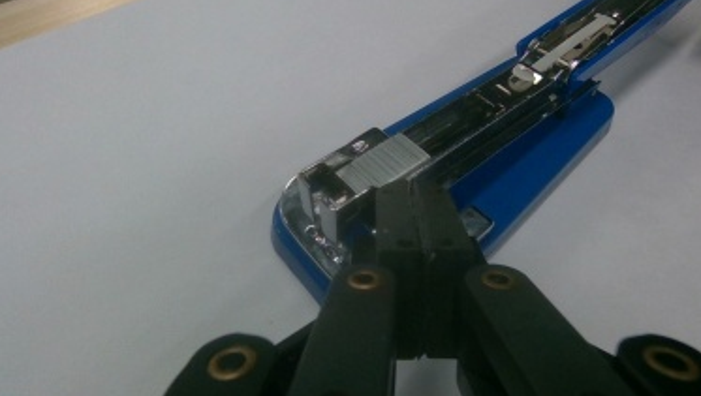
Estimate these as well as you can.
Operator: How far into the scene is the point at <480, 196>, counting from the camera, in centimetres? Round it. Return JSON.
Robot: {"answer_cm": 13}
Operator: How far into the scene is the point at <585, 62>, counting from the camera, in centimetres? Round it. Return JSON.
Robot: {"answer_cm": 14}
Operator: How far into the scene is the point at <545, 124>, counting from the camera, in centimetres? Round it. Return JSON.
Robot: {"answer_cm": 14}
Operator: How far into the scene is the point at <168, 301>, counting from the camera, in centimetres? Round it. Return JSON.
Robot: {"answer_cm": 12}
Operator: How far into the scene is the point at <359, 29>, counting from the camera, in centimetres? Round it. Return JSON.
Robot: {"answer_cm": 20}
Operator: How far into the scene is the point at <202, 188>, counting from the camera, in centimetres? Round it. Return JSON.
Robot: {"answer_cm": 15}
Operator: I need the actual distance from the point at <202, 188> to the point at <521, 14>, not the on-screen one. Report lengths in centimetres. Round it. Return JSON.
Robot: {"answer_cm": 18}
